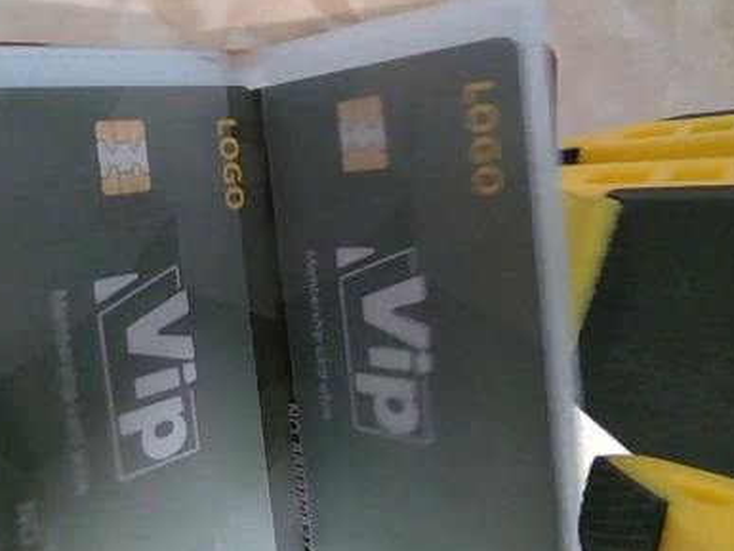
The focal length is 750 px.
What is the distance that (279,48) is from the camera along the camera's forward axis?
133 millimetres

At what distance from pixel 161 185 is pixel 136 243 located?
0.033ft

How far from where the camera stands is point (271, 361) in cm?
13.5

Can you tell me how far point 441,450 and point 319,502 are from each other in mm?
33

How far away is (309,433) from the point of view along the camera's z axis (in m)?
0.139

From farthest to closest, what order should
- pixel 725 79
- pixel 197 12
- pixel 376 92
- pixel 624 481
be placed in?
pixel 725 79, pixel 197 12, pixel 376 92, pixel 624 481

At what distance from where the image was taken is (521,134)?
100 millimetres

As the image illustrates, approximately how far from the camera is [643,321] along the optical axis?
123 mm

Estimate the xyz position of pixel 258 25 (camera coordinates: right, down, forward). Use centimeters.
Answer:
(-2.1, -4.9, 14.3)

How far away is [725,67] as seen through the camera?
254 mm

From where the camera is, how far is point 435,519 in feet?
0.407

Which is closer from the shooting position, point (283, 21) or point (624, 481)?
point (624, 481)

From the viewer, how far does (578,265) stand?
124 millimetres

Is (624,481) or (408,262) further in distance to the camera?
(408,262)

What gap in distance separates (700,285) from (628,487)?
0.040 meters

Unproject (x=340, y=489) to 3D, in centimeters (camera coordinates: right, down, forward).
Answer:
(-0.5, 3.8, 13.7)

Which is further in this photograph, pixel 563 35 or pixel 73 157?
pixel 563 35

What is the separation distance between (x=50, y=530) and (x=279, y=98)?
0.076 metres

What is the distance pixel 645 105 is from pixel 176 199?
16.0 cm

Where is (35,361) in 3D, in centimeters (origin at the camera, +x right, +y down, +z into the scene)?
(-4.6, 1.2, 10.1)

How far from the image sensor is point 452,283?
11.2cm

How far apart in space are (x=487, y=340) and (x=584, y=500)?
0.024 meters

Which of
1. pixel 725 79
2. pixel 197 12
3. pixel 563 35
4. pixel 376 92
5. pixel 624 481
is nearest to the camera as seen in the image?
pixel 624 481
